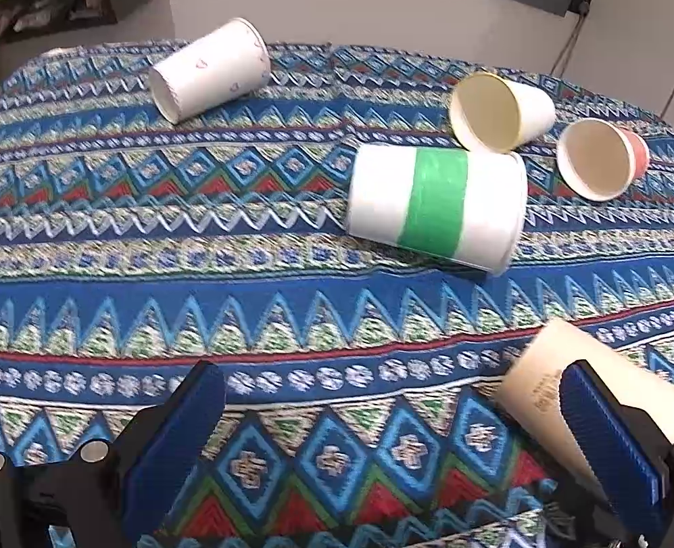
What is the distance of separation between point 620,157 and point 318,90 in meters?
0.29

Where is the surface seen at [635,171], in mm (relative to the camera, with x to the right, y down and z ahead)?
(263, -89, 292)

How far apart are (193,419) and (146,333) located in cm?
12.3

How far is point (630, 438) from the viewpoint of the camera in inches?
2.63

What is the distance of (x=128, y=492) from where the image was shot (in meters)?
0.07

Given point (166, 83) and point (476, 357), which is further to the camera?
point (166, 83)

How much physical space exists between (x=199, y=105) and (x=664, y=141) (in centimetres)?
59.2

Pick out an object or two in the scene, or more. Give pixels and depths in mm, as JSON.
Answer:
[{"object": "white cup", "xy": [209, 78], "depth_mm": 301}, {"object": "patterned tablecloth", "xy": [189, 281], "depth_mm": 225}, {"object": "green-banded cup", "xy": [439, 206], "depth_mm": 208}, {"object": "yellow-rimmed cup", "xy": [500, 111], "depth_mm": 307}, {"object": "orange cup", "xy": [602, 159], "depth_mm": 298}]

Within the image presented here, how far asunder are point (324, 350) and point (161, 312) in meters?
0.09

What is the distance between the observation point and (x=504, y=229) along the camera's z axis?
203mm

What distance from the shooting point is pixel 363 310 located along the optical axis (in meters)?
0.23

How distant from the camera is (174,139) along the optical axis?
31.0 cm

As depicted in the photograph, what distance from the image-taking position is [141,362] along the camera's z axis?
0.626ft

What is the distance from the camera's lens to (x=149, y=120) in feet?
1.07

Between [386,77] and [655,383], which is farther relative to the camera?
[386,77]

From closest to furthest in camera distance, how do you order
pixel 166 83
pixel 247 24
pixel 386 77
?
pixel 166 83 → pixel 247 24 → pixel 386 77

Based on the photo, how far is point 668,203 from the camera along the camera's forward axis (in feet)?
1.13

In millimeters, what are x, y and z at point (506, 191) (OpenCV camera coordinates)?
(87, -42, 200)
